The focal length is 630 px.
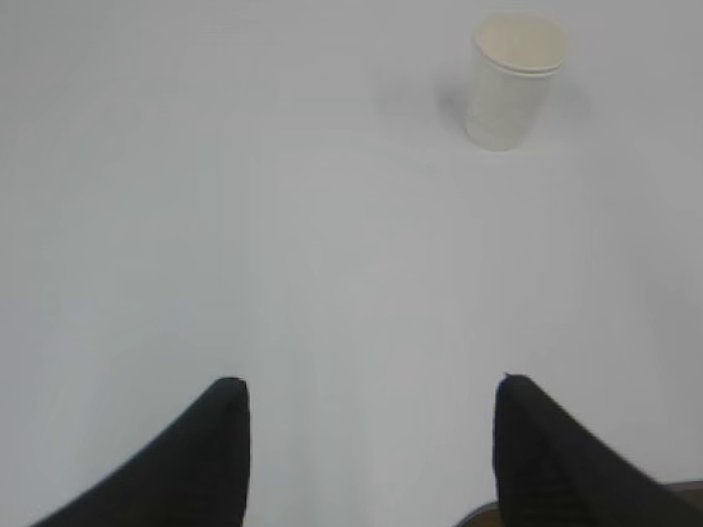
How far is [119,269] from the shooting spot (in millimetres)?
435

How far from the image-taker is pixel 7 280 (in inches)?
16.89

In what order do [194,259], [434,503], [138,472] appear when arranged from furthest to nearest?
[194,259], [434,503], [138,472]

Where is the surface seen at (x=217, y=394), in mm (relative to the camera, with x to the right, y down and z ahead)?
(-23, 23, 109)

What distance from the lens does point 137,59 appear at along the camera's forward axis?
0.575 metres

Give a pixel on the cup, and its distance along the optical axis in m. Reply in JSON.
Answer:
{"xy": [514, 79], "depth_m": 0.448}

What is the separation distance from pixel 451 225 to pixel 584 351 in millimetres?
130

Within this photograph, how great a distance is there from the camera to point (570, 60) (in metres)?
0.587

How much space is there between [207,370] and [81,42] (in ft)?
1.216

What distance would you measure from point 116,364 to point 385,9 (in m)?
0.435

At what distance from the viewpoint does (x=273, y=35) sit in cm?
60.2

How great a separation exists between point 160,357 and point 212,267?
0.074 metres

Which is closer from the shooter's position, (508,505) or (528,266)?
(508,505)

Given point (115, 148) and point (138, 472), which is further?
point (115, 148)

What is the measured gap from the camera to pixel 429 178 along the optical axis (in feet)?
1.625

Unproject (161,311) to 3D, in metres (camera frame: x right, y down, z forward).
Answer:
(-0.125, 0.032, 0.416)

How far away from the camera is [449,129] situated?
53.1 centimetres

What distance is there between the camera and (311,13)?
0.625 metres
